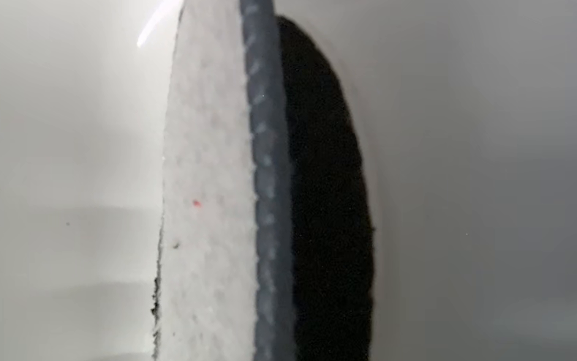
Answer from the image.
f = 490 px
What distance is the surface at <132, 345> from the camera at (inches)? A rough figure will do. approximately 6 in
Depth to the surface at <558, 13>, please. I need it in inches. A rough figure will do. approximately 3 in
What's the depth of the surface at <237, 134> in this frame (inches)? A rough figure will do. approximately 3 in
